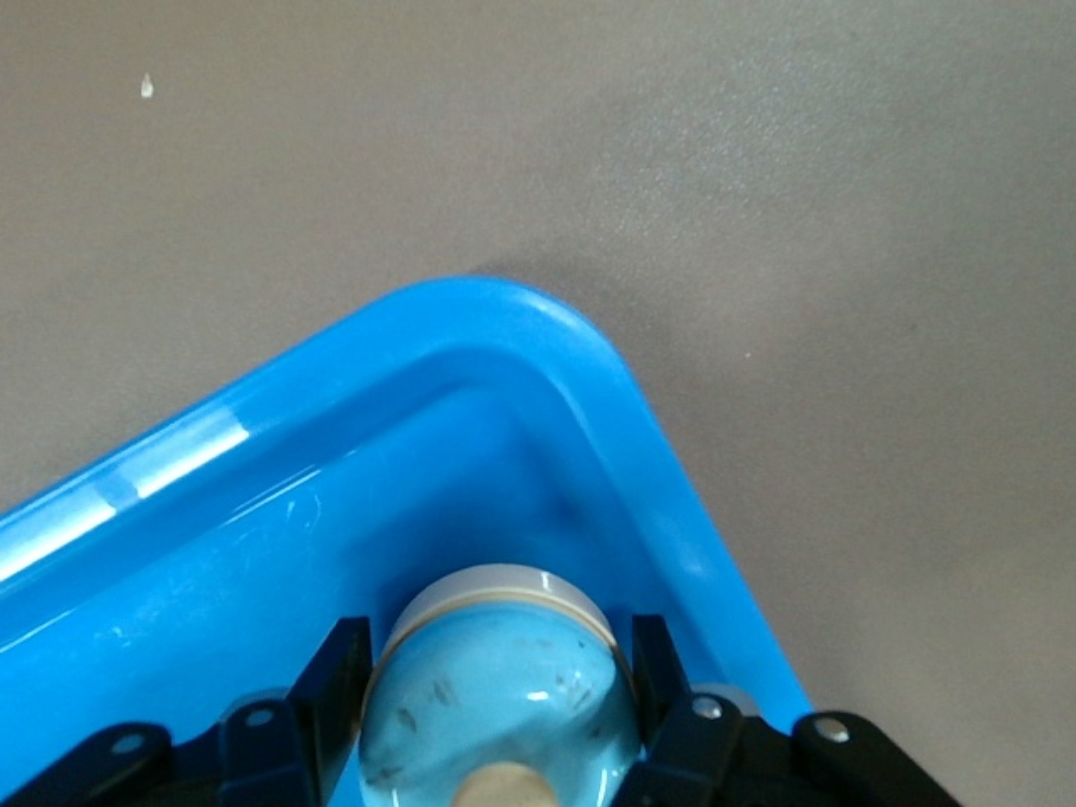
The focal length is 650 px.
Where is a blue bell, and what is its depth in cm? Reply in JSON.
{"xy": [501, 690], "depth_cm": 12.4}
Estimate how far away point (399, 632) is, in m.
0.144
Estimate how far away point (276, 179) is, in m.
0.152
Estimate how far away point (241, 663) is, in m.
0.162
